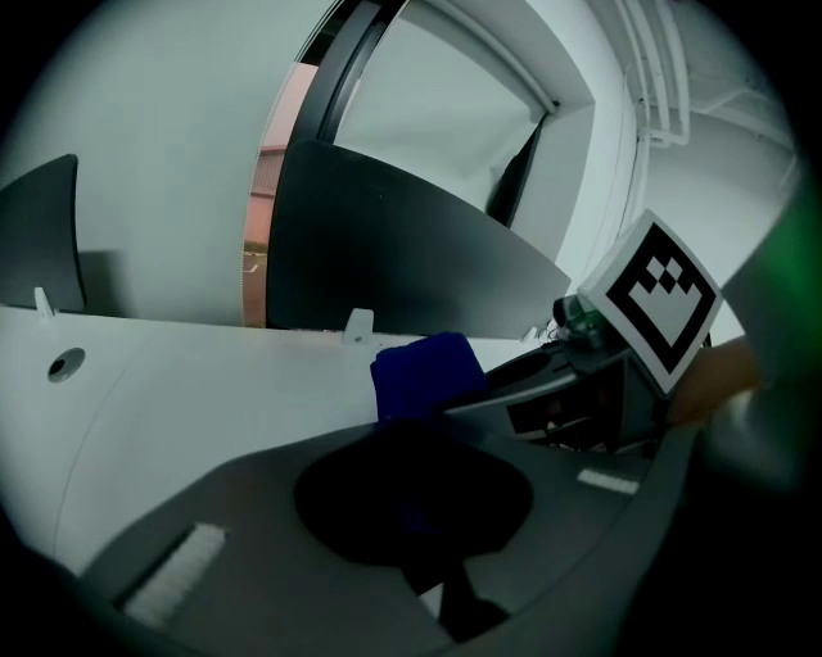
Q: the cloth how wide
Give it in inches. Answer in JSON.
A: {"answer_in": 2.1}
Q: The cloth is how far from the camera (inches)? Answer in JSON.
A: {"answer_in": 5.4}
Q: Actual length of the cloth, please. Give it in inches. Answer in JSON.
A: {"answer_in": 3.2}
